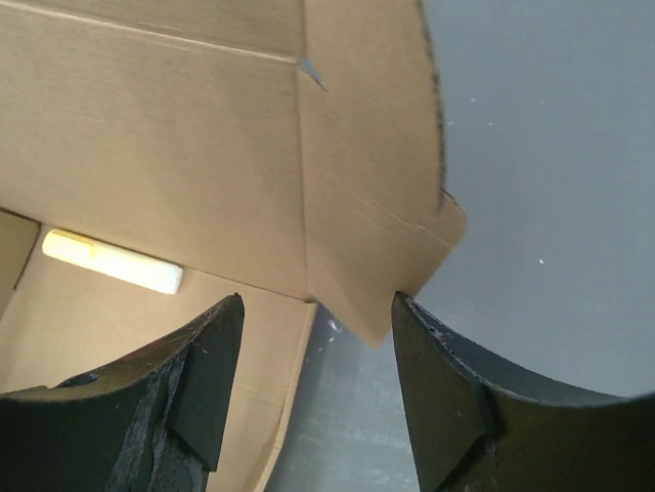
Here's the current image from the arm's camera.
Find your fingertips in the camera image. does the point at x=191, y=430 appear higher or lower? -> The point at x=191, y=430 is lower in the camera image.
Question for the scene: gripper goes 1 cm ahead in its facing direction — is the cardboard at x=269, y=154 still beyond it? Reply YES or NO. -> YES
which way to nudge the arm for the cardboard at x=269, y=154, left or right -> Relative to the gripper, the cardboard at x=269, y=154 is on the left.
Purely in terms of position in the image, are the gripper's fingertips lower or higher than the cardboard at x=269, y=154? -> In the image, the gripper's fingertips appear lower than the cardboard at x=269, y=154.
